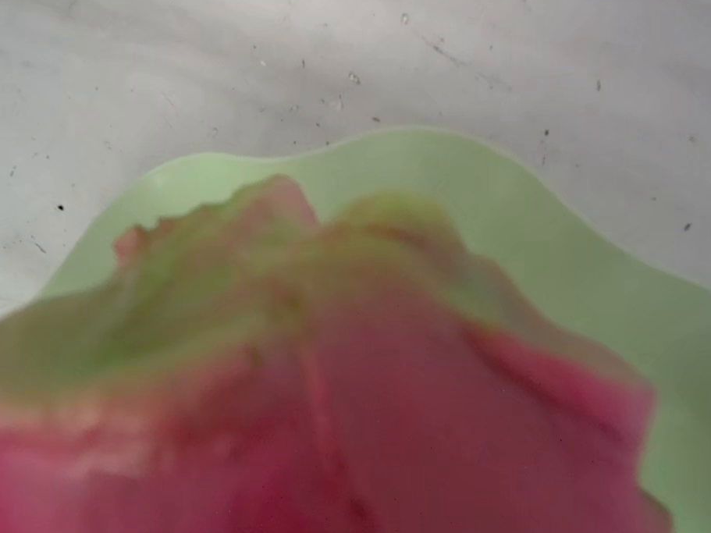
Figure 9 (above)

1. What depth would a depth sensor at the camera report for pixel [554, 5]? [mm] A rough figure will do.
180
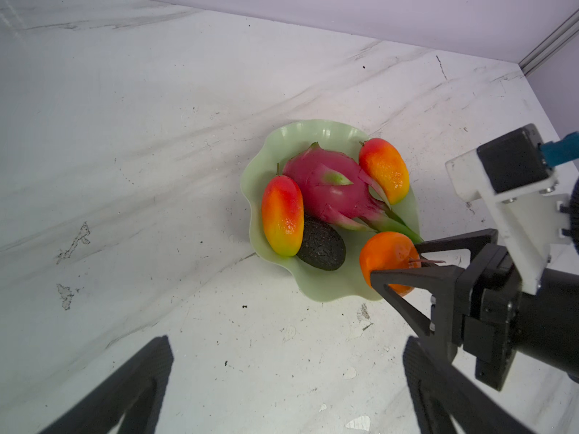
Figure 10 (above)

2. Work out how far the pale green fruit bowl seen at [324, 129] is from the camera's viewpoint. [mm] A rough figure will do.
338
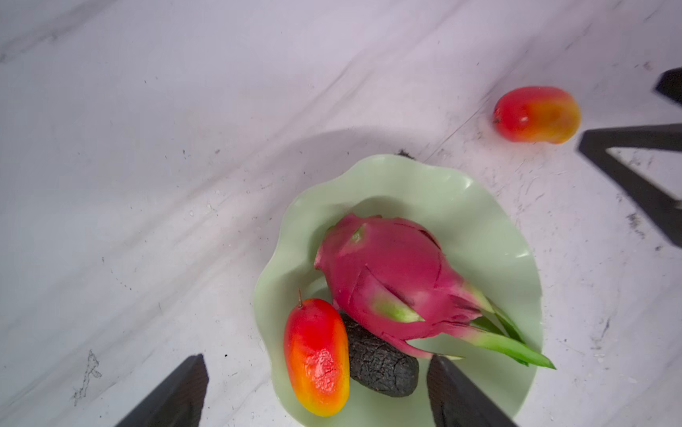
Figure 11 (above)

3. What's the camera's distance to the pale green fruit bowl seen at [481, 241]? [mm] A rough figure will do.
241
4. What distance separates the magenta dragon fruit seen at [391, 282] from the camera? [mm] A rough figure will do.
186
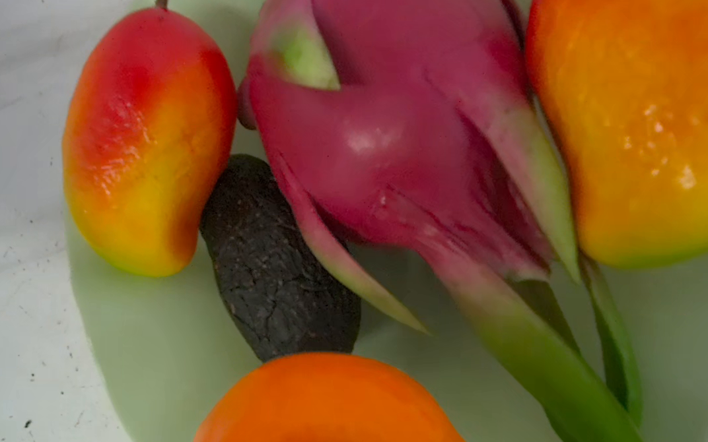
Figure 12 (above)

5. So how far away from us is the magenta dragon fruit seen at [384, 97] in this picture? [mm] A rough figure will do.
113
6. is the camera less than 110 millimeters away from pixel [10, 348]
Nope.
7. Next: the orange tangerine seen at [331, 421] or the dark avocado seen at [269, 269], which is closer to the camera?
orange tangerine
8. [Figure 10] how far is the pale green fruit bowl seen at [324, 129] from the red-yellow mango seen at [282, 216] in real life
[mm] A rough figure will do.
157
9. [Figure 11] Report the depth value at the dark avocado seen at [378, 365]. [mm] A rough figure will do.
215
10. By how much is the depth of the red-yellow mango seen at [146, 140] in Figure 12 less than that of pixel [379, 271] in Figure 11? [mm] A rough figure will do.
59
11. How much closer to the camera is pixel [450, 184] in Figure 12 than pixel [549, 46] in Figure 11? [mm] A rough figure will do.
209
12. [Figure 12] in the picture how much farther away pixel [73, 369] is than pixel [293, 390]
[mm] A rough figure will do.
128
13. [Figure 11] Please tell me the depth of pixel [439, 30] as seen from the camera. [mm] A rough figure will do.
316
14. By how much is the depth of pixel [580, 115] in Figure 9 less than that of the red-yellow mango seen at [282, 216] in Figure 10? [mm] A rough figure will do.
63
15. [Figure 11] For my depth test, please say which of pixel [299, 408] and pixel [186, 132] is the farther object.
pixel [186, 132]
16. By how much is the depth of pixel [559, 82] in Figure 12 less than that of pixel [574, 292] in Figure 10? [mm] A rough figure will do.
31
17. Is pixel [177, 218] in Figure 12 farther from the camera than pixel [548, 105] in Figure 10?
Nope.
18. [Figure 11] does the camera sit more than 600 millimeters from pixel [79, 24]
Nope.
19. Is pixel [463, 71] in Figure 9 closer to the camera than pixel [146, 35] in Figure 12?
Nope.
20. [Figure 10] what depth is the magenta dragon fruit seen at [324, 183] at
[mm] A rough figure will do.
269
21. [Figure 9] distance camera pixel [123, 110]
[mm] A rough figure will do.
198
